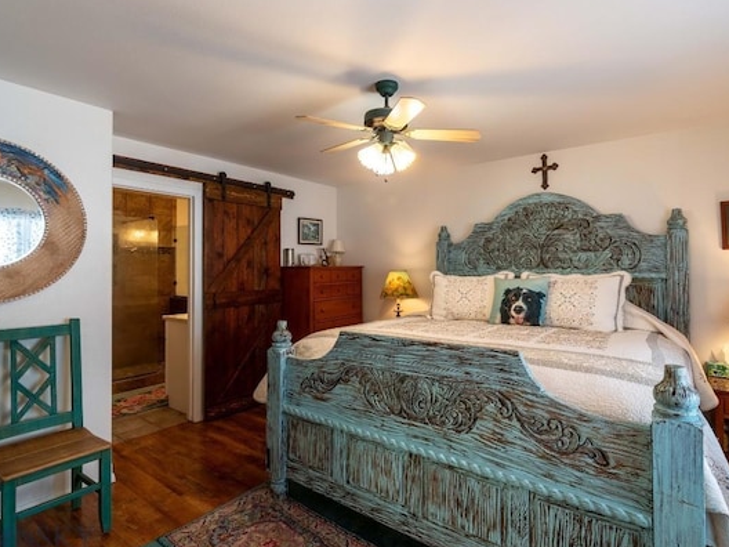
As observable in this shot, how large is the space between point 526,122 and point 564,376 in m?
1.86

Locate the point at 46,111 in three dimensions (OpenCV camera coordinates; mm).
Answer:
(-1785, -909, 2317)

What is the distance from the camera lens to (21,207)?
2195 millimetres

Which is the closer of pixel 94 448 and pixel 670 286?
pixel 94 448

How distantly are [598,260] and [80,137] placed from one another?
368 centimetres

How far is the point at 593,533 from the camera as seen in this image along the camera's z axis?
1358mm

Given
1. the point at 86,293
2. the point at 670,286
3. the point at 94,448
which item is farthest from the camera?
the point at 670,286

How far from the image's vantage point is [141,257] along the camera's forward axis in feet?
18.1

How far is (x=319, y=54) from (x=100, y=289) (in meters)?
1.89

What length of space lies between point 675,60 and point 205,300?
3547 mm

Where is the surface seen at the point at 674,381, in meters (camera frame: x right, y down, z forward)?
(0.92, 0.32, 1.19)

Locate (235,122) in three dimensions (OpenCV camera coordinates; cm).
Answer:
(-87, -102, 278)

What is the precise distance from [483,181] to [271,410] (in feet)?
9.23

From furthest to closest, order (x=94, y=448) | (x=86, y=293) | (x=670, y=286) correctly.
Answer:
(x=670, y=286) > (x=86, y=293) > (x=94, y=448)

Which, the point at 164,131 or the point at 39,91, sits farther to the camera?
the point at 164,131

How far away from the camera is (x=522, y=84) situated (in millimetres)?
2220

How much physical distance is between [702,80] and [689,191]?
40.6 inches

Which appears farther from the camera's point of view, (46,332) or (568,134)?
(568,134)

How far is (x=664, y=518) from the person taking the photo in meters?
1.20

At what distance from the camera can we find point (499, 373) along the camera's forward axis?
5.02 ft

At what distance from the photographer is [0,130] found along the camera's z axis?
2163 mm

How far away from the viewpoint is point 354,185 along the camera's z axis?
4.81 meters

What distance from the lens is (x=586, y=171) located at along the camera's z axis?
3344mm
